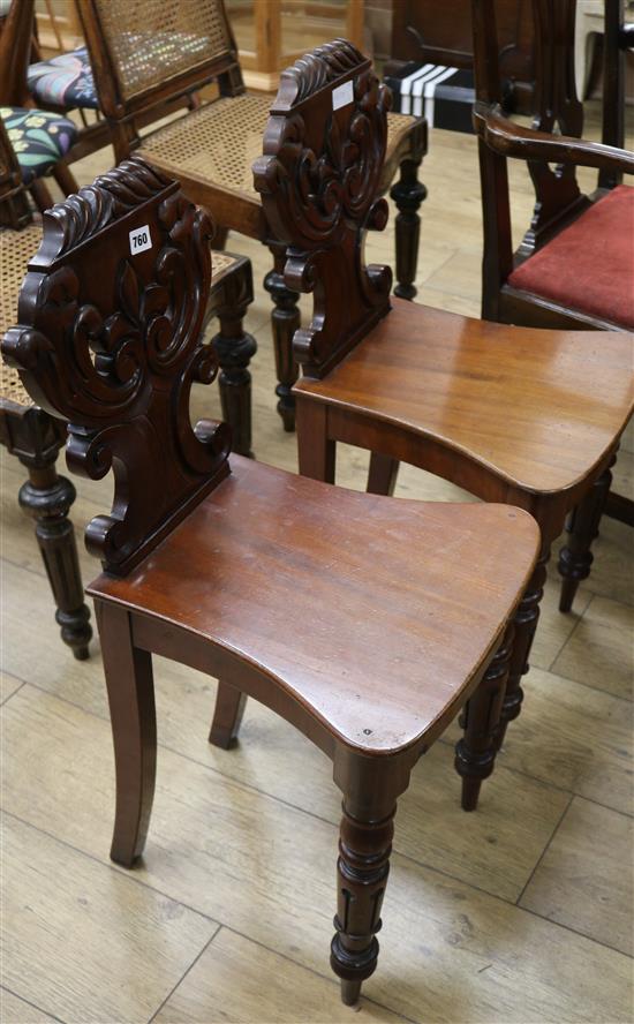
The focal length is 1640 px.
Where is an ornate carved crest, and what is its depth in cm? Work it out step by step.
Position in the image: (327, 194)
Edge pixels: (325, 46), (332, 364)
Apparent span = √((332 - 325)² + (364 - 46)²) = 318 px
Actual span ≈ 36.5 cm
Depth = focal length · actual span / apparent span = 1640 · 36.5 / 318 = 188.2 cm
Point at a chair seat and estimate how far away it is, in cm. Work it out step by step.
Position in the image: (340, 594)
Edge pixels: (91, 584), (503, 622)
Apparent span = √((503 - 91)² + (622 - 584)²) = 414 px
Actual span ≈ 42.8 cm
Depth = focal length · actual span / apparent span = 1640 · 42.8 / 414 = 169.5 cm
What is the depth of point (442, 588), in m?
1.70
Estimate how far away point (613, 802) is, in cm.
209.3
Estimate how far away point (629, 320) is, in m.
2.15
